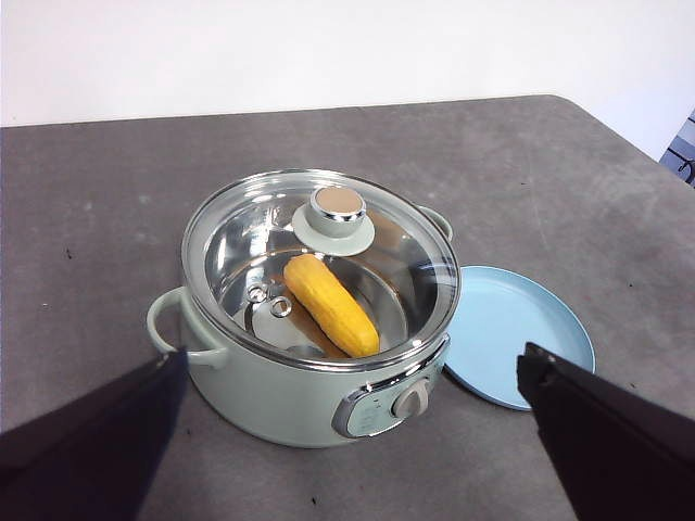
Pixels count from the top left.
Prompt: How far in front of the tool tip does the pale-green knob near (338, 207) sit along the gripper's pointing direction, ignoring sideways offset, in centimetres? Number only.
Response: 26.1

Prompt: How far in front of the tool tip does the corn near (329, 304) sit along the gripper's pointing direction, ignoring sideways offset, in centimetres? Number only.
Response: 30.5

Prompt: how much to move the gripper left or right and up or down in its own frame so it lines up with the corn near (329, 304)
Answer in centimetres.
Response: left 2.5 / down 12.9

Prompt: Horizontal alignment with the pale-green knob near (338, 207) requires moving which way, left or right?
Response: left

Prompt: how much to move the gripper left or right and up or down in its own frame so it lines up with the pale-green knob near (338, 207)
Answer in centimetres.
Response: left 1.4 / down 2.4

